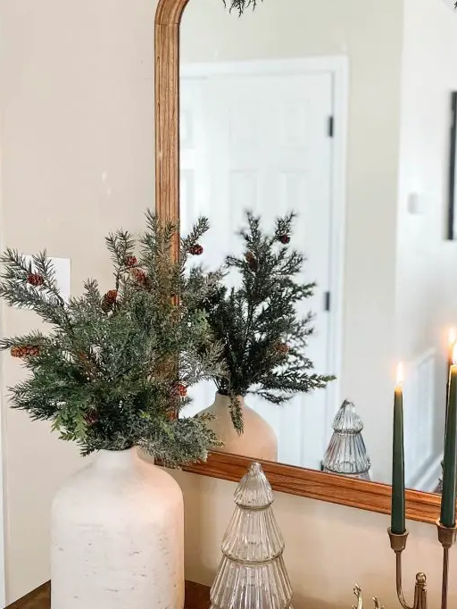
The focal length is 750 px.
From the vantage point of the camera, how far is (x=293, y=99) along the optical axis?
1.29m

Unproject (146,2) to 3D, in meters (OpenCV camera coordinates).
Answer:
(-0.16, -0.58, 1.43)

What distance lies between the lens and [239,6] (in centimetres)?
130

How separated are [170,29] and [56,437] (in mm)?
897

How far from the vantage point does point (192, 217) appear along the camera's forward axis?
1414 mm

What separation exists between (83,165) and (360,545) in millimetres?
918

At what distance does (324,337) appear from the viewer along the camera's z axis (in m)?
1.32

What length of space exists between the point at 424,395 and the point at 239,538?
37cm

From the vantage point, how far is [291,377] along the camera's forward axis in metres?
1.34

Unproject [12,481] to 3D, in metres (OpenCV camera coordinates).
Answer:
(-0.50, 0.41, 1.79)

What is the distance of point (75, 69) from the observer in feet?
5.07

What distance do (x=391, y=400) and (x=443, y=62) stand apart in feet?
1.83

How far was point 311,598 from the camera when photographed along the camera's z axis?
140 centimetres

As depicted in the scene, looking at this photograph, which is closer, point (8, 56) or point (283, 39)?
point (283, 39)

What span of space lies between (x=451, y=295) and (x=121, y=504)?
2.07 ft

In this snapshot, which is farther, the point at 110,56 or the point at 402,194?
the point at 110,56

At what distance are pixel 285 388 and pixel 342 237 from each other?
11.4 inches

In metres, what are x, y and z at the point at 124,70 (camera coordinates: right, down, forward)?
(-0.20, -0.46, 1.48)

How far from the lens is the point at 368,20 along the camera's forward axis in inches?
47.2

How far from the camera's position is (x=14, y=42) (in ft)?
5.34

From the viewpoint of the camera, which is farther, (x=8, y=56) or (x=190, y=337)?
(x=8, y=56)
